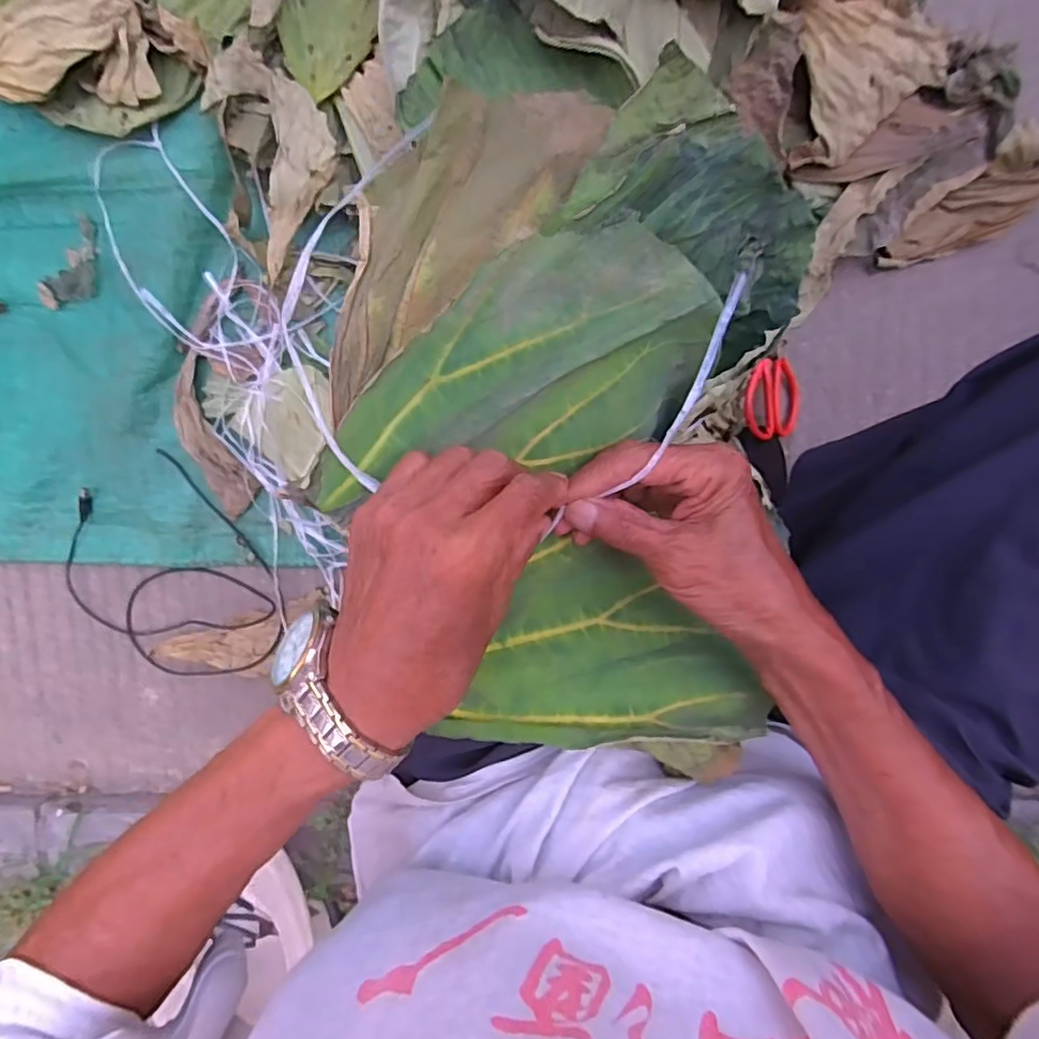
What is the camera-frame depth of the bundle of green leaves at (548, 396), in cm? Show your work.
Opposite edges: (668, 48), (596, 744)
True size parallel to the image plane ≈ 33.4 cm
Size in pixels = √((668 − 596)² + (744 − 48)²) = 700 px
Focal length ≈ 610 px
Depth = focal length × true size / size in pixels = 610 × 33.4 / 700 = 29.1 cm
